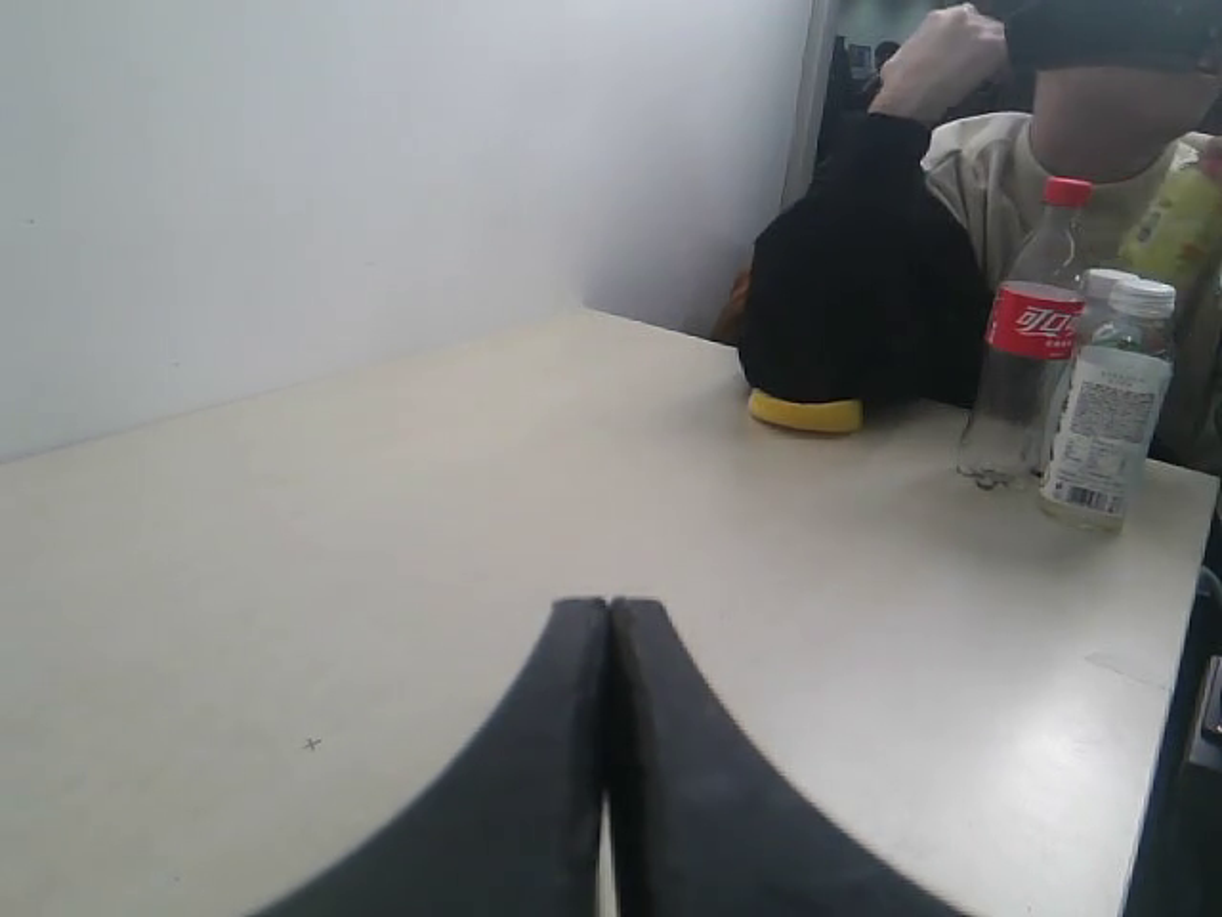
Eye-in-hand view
[request] Set the gripper width for the black sleeve: how wide is it?
[reply] 0.219 m
[request] Estimate the real-world distance between the red cap at 1062,191 and the red label at 1028,325.
[reply] 0.095 m
[request] What's farther from the viewpoint: the red label or the black sleeve?
[reply] the black sleeve
